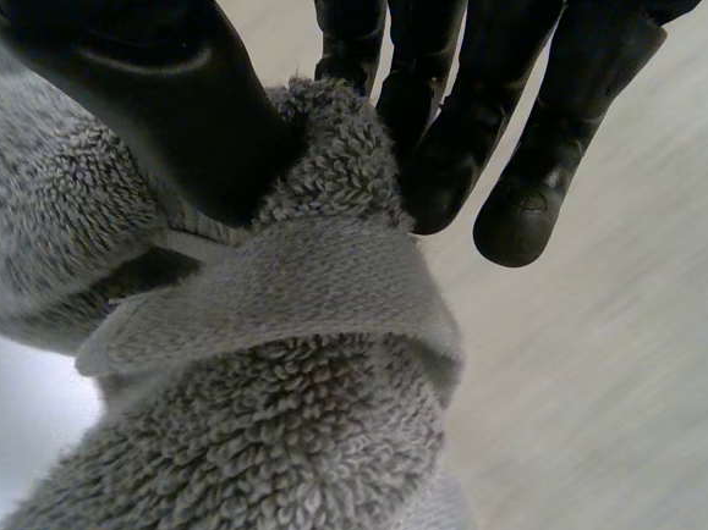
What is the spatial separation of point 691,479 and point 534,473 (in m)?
0.145

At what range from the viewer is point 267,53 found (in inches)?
27.13

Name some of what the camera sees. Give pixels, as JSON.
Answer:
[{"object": "towel", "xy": [303, 335]}]

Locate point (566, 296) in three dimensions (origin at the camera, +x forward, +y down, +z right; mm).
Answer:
(516, 34, 230)

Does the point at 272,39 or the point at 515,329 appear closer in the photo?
the point at 515,329

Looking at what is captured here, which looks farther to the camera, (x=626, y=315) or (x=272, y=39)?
(x=272, y=39)

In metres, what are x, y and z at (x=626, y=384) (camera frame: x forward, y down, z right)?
(0.487, 0.123, 0.280)

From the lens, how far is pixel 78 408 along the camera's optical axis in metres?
0.362

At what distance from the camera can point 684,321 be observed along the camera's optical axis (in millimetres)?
473

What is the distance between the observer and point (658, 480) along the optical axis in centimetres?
47.0

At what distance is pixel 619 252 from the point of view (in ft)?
1.644

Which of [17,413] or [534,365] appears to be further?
[534,365]

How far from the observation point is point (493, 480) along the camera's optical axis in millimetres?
527

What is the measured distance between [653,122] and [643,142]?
0.022 meters

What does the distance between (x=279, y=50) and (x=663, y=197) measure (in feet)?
1.709

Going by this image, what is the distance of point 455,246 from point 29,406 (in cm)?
43.4

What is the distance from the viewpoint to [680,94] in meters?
0.494

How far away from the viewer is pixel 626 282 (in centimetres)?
49.6
